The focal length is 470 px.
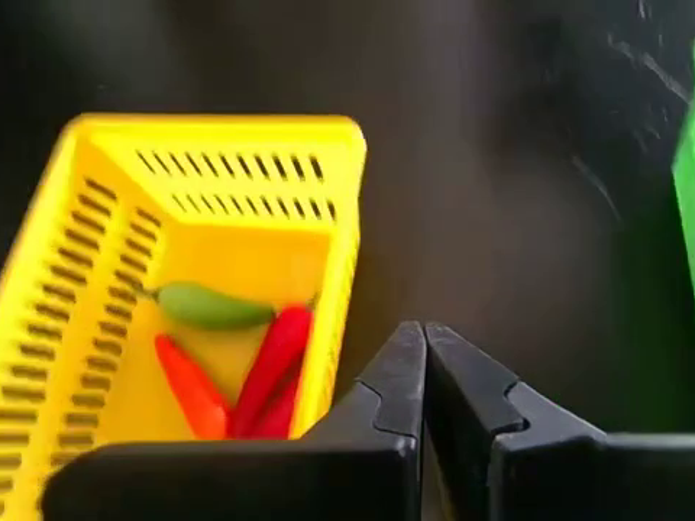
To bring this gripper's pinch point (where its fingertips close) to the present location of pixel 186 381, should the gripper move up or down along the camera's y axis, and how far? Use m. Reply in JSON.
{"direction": "down", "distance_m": 0.027}

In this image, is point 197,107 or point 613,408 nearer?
point 613,408

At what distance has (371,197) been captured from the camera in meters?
0.208

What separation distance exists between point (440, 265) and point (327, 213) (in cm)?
5.0

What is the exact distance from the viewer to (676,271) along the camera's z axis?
0.537 feet

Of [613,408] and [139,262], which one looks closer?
[613,408]

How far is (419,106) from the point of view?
0.717ft

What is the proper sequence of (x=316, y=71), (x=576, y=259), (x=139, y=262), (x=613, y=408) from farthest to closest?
(x=316, y=71) > (x=139, y=262) > (x=576, y=259) > (x=613, y=408)

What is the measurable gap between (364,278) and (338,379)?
4.2cm

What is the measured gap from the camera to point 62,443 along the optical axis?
0.584ft

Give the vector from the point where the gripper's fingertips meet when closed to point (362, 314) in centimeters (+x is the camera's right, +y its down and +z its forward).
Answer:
(-1.3, 0.3, 8.1)

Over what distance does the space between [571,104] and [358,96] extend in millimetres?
98

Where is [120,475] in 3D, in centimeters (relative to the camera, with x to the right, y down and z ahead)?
(-1.6, 1.6, 3.5)

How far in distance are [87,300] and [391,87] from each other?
0.524ft

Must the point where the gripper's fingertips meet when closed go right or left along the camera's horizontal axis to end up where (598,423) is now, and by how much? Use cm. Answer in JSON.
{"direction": "right", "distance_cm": 6.6}

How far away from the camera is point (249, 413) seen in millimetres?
170

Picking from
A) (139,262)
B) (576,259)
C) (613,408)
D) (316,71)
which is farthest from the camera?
(316,71)

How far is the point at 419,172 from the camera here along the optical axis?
206 millimetres

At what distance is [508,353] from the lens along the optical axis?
0.170m

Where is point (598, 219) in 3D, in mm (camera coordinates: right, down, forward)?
(99, -16, 179)

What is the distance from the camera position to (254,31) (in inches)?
10.35

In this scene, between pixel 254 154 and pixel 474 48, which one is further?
pixel 474 48

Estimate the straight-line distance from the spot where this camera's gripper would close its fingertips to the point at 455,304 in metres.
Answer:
0.077

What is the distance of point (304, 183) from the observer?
7.00 inches

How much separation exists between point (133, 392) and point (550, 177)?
192 mm

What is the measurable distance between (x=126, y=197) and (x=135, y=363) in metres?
0.068

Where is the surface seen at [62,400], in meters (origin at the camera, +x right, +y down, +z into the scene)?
(-0.102, 0.050, 0.176)
